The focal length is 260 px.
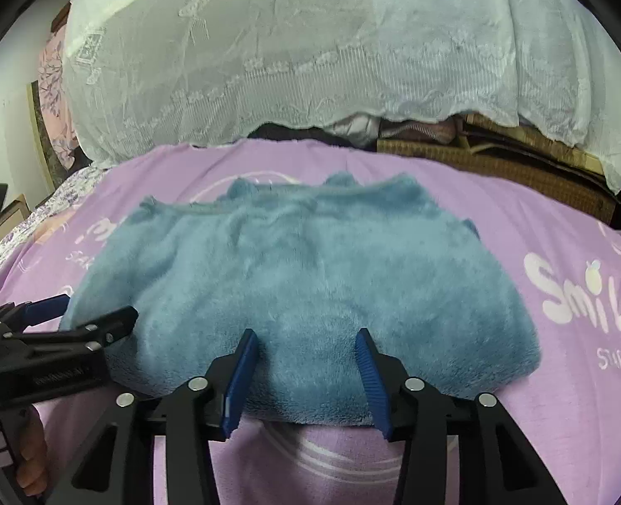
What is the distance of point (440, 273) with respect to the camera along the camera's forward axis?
144 millimetres

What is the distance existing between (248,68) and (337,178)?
0.439 metres

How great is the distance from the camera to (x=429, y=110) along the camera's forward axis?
1.317 ft

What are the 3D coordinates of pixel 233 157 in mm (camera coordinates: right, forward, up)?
(-138, 430, 175)

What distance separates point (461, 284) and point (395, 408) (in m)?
0.096

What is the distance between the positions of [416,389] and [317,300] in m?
0.083

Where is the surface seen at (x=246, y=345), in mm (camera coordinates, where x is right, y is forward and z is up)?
(-28, 102, -39)

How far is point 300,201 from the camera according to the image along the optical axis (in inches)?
8.64

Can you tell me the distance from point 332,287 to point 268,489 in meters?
0.118

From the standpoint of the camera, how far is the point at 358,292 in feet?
0.481

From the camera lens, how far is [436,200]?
25.1cm

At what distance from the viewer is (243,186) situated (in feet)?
0.907

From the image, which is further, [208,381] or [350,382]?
[350,382]

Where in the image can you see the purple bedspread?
(576, 342)

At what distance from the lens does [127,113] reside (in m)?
0.562

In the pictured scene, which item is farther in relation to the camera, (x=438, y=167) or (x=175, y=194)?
(x=175, y=194)

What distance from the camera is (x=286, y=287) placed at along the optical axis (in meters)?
0.154

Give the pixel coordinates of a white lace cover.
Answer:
[306, 63]

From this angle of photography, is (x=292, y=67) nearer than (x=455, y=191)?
No
